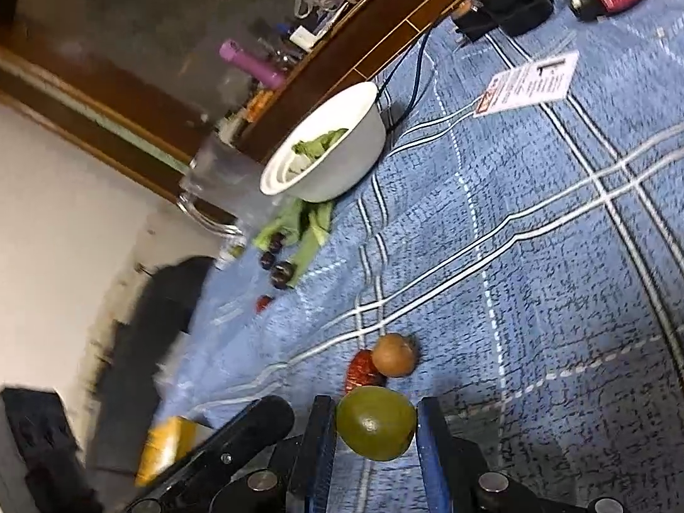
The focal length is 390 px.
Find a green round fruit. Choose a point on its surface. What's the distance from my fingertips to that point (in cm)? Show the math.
Where the fingertips would meet: pixel (373, 413), depth ≈ 12.9 cm
Green round fruit: pixel (376, 422), depth ≈ 11.5 cm
Forward = object depth − fingertip depth = 11.5 − 12.9 = -1.4 cm
Right of the fingertips ≈ 0.1 cm
Down from the fingertips ≈ -0.1 cm
Distance = √(forward² + right² + down²) = √((-1.4)² + 0.1² + (-0.1)²) = 1.4 cm
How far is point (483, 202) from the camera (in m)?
0.207
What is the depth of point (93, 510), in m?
0.145
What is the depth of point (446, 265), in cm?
20.3
